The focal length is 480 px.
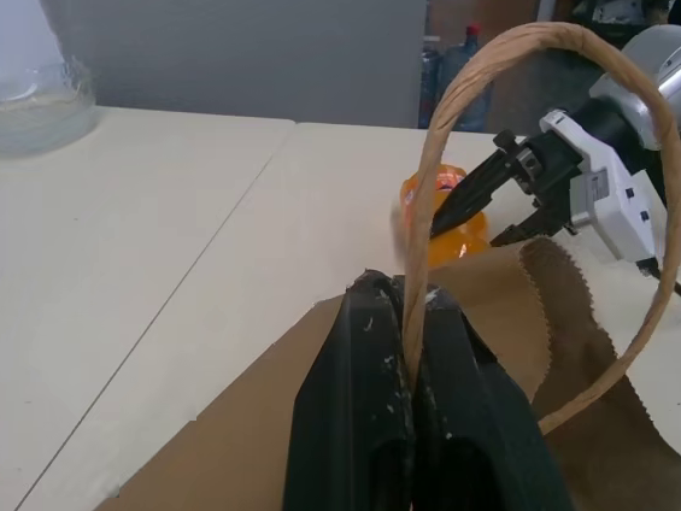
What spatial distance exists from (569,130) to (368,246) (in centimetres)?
18.6

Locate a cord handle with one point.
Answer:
[541, 39]

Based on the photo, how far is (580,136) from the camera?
268mm

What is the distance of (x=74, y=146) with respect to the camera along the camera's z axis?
59.5cm

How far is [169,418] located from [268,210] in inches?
8.90

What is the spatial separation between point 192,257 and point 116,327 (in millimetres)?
87

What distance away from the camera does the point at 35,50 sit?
2.269ft

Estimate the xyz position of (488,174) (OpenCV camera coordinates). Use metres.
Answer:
(0.092, -0.051, 0.293)

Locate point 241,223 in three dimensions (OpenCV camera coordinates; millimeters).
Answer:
(-92, -30, 446)

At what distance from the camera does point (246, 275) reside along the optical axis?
1.276 feet

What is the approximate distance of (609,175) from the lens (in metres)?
0.247

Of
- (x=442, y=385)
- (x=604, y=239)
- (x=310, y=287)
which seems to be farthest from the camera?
(x=310, y=287)

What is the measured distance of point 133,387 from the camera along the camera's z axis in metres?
0.309

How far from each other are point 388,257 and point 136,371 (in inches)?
8.04

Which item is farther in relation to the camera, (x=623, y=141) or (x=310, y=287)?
(x=310, y=287)

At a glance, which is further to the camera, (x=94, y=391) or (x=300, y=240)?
(x=300, y=240)

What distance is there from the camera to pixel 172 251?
419 millimetres

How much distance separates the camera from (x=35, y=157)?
57.9 cm
